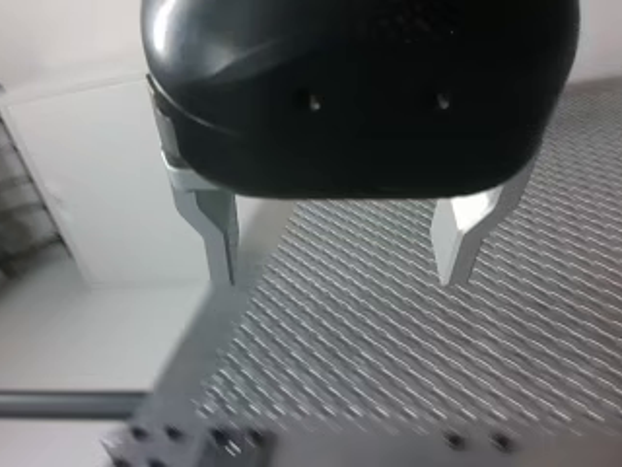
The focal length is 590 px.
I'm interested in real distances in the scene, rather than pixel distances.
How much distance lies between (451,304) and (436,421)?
131 mm

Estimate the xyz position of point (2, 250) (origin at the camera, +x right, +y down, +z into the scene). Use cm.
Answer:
(-116.9, 6.3, 221.4)

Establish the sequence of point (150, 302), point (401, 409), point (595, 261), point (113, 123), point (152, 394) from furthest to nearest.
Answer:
point (150, 302), point (113, 123), point (595, 261), point (152, 394), point (401, 409)

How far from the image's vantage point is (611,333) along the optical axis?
451mm

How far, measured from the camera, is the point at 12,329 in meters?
1.950

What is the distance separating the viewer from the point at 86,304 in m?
1.980

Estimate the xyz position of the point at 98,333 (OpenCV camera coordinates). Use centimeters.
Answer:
(-66.7, 31.4, 182.6)

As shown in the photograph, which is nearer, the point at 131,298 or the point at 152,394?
the point at 152,394

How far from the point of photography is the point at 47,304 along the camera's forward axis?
203.5 cm

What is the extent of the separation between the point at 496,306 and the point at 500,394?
0.099m

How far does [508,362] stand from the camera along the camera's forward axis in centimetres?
44.6

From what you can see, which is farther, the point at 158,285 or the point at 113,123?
the point at 158,285

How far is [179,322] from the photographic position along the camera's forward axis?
1.792 m

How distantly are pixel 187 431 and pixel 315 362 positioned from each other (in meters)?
0.116

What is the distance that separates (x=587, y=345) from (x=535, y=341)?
3.6 cm

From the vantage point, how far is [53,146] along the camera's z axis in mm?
1732

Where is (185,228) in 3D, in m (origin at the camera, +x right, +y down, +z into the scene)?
(-0.386, -0.015, 1.808)

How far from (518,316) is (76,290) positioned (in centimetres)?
188.6

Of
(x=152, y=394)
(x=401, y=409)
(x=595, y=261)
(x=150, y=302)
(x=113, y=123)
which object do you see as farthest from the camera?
(x=150, y=302)

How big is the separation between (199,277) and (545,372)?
1.569m

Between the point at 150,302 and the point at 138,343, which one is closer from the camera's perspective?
the point at 138,343

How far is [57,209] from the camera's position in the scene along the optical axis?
1865 millimetres

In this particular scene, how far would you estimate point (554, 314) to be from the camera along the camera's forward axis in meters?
0.482
